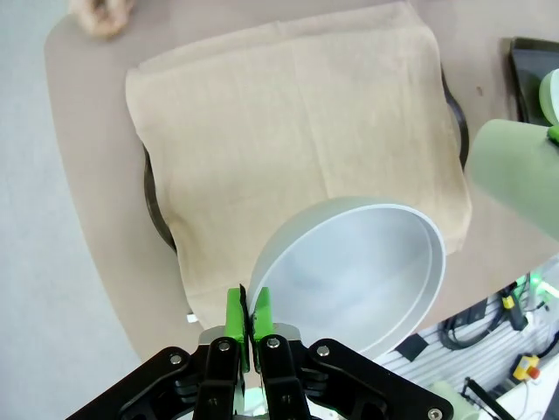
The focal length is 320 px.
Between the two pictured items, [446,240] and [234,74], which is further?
[446,240]

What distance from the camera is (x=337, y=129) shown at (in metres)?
0.374

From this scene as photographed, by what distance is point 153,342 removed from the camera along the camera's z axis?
407 mm

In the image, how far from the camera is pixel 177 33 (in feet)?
1.099

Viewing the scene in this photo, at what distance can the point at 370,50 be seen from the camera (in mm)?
352

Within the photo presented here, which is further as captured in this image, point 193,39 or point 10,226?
point 10,226

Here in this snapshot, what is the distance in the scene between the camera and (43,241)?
3.794 feet

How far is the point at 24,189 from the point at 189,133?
4.107 ft

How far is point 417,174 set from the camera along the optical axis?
1.297ft

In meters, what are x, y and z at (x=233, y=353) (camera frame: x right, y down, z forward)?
(-0.014, 0.048, 0.104)

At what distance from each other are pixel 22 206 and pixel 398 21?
1521 millimetres

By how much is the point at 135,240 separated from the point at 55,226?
1.096 metres

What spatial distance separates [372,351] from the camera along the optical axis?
17.9 centimetres

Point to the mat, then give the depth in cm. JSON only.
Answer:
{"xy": [298, 131], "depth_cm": 37.0}

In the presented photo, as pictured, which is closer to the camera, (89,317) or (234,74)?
(234,74)

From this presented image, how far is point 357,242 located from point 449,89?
361mm

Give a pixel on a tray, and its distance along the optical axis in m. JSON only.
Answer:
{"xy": [152, 206], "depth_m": 0.341}

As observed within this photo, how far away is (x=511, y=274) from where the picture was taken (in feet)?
1.554

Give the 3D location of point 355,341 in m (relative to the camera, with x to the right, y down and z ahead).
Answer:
(0.051, 0.078, 0.183)
